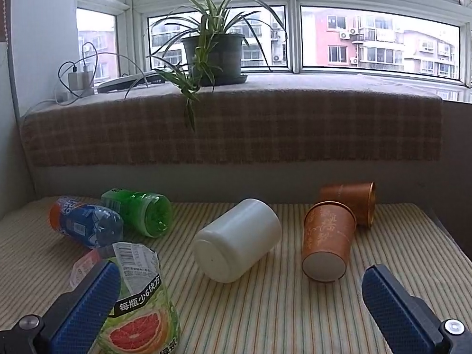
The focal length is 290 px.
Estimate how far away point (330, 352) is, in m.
0.231
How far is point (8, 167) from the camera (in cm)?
54.3
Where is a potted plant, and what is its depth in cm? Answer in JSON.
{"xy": [201, 36], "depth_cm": 48.7}
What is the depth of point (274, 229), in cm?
36.0
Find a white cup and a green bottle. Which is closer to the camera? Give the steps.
White cup: at (243, 235), depth ≈ 32.3 cm
Green bottle: at (146, 212), depth ≈ 39.6 cm
Depths: 32.3 < 39.6
Closer: white cup
